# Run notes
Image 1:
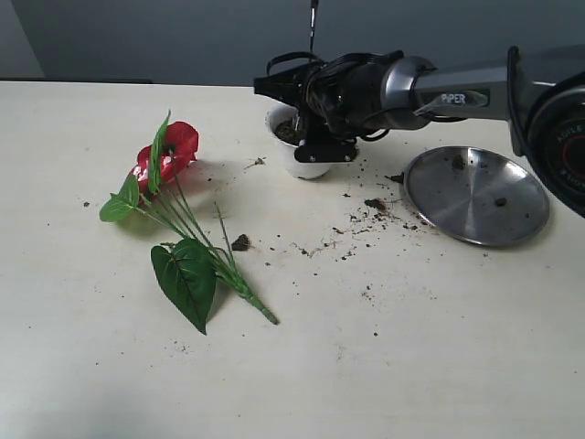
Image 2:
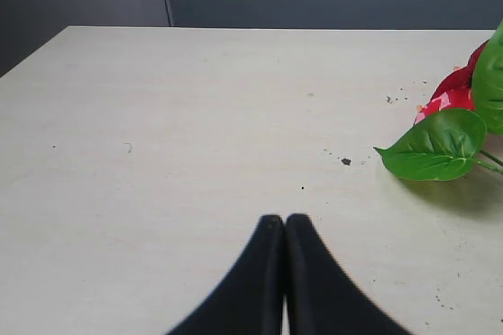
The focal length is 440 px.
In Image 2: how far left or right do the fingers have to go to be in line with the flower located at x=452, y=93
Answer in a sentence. The lateral offset of the flower located at x=452, y=93 from the gripper fingertips is 0.147 m right.
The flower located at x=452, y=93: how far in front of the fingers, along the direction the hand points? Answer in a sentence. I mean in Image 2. In the gripper's forward direction, the gap from the tips to the flower located at x=452, y=93 measures 0.270 m.
